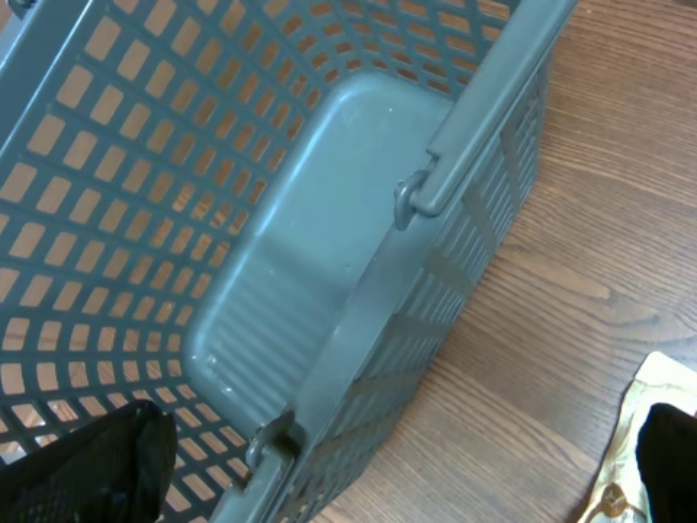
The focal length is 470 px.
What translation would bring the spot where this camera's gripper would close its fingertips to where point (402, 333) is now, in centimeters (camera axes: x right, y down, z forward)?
(2.0, 0.2, 14.2)

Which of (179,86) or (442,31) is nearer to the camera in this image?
(442,31)

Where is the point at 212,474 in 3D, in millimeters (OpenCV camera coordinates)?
(-104, 165, 375)

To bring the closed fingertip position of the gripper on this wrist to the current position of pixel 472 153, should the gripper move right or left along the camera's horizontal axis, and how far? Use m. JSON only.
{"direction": "right", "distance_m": 0.031}

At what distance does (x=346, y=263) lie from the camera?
0.449 metres

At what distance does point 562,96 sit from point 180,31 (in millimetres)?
319

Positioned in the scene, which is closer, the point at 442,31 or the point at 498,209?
the point at 498,209

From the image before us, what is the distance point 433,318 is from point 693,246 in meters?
0.229

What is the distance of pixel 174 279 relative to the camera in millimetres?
448

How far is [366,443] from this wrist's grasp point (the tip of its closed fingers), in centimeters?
25.2

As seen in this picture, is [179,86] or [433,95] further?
[433,95]

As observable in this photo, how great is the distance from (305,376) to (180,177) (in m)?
0.297

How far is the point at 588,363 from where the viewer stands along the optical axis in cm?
35.9

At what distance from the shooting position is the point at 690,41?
1.223 ft

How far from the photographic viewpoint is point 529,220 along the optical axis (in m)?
0.401

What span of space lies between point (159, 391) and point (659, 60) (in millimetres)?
530

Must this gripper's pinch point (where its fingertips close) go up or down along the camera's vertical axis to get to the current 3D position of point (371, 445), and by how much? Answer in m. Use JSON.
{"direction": "down", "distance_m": 0.103}

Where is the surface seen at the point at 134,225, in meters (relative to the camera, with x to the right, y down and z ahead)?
(-0.173, -0.029, 0.400)

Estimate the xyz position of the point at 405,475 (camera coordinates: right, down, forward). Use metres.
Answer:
(0.050, 0.186, 0.405)

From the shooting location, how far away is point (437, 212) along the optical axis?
149 millimetres

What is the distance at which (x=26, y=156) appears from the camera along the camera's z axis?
32.1 centimetres

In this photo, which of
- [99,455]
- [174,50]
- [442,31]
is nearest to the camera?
[99,455]

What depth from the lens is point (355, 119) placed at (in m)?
0.476

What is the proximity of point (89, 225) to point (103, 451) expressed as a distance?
333mm

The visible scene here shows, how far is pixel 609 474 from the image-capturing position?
1.086 ft

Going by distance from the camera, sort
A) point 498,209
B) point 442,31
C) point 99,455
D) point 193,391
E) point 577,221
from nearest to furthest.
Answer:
point 99,455, point 498,209, point 442,31, point 577,221, point 193,391

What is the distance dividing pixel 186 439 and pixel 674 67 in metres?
0.513
